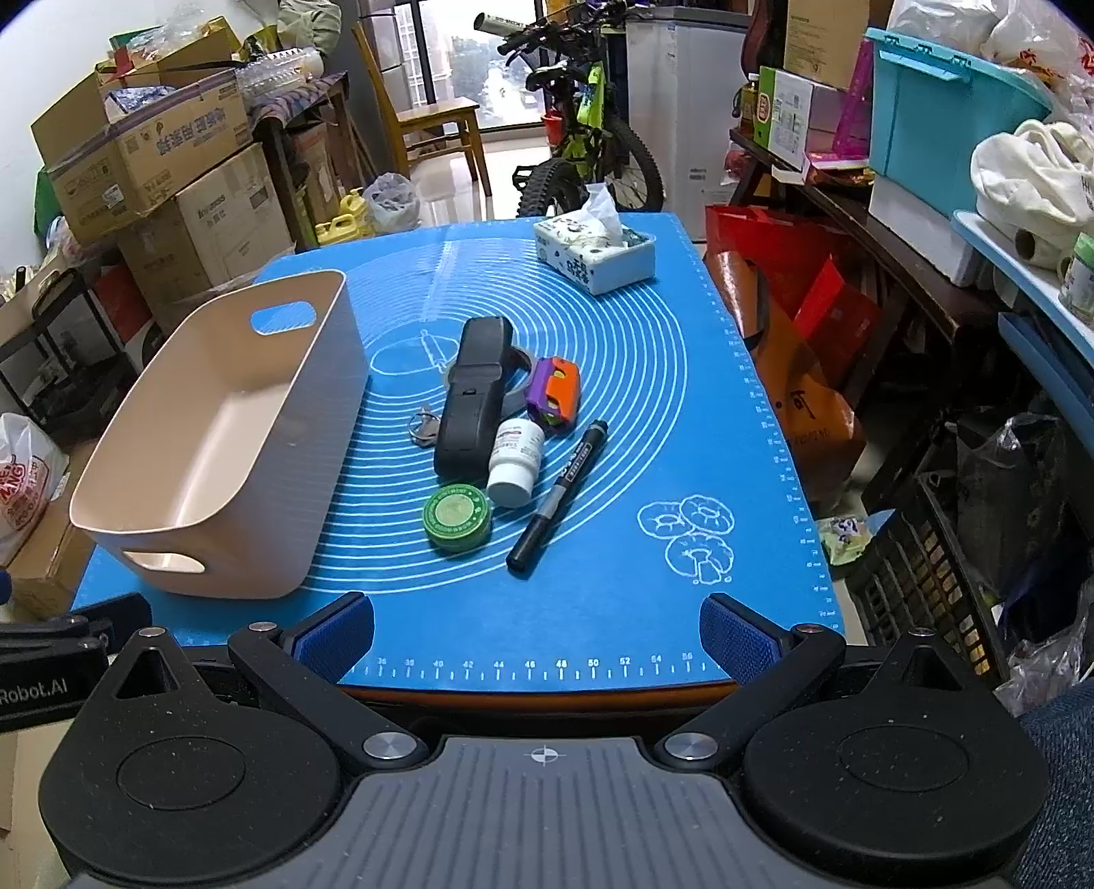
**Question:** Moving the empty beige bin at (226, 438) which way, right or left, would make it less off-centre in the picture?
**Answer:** right

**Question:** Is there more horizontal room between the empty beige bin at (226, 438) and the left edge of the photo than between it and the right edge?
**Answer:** no

